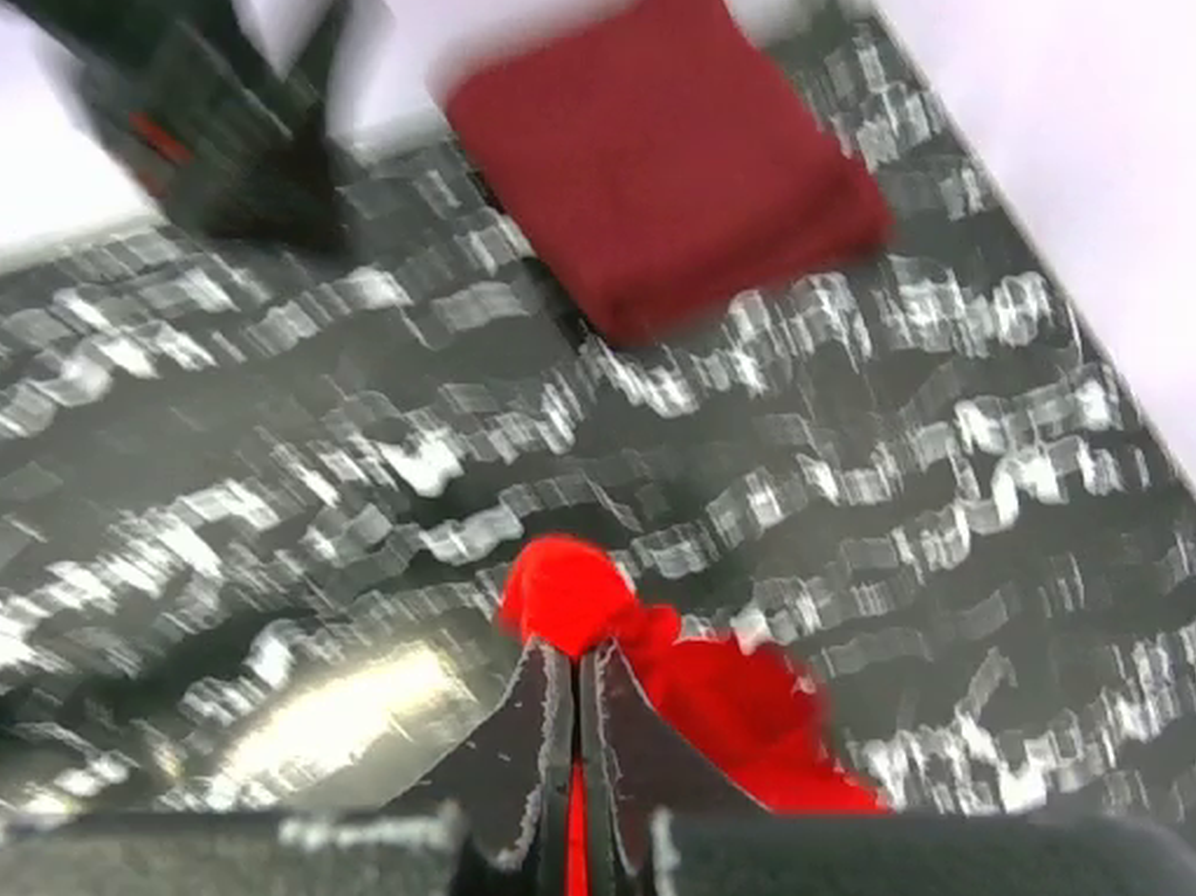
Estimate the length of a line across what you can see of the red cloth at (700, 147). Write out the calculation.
True size ≈ 19.6 cm
Endpoints: (528, 235), (800, 98)
Apparent size = √((800 − 528)² + (235 − 98)²) = 305 px
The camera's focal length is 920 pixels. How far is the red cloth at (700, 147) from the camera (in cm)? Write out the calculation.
Depth = focal length × true size ÷ apparent size = 920 × 19.6 ÷ 305 = 59.1 cm
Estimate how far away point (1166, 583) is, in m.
0.515
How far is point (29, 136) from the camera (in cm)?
57.0
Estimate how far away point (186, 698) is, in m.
0.494
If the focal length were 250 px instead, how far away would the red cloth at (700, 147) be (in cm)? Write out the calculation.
Depth = focal length × true size ÷ apparent size = 250 × 19.6 ÷ 305 = 16.1 cm
